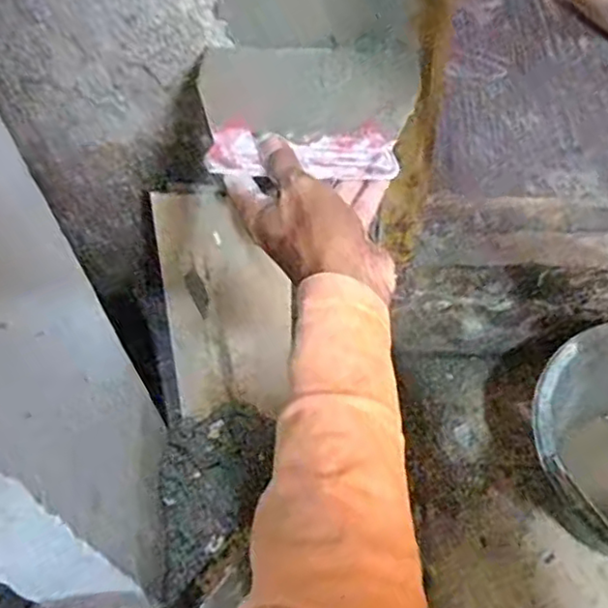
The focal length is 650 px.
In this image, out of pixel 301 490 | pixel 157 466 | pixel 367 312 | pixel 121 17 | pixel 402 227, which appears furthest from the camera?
pixel 157 466

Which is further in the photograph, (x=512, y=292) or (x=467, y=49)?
(x=467, y=49)

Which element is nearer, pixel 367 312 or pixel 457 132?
pixel 367 312

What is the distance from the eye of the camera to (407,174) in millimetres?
639

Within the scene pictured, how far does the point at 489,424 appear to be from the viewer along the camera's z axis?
33.32 inches

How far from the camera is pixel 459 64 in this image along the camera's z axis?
3.239ft

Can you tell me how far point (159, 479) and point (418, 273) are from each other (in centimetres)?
38.6

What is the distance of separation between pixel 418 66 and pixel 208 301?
359mm

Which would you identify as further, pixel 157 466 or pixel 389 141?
pixel 157 466

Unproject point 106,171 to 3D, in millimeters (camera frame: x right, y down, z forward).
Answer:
(-201, -137, 689)

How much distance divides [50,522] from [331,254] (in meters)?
0.28

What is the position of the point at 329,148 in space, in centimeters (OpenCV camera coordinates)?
(2.0, -11.6, 47.7)

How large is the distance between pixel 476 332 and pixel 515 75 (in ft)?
1.36

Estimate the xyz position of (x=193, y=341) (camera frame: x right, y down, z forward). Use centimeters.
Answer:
(-12.5, 4.3, 76.8)

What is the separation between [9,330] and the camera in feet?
1.39

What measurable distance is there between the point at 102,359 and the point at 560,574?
561 mm

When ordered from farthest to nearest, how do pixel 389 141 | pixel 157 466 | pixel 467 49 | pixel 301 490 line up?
pixel 467 49 > pixel 157 466 > pixel 389 141 > pixel 301 490

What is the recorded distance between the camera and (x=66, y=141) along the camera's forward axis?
0.66 meters

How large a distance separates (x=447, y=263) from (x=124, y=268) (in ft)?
1.27

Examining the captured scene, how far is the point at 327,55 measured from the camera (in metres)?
0.51

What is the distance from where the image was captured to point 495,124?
92.7 cm

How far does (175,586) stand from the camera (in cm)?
76.5

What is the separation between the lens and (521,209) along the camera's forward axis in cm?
81.2
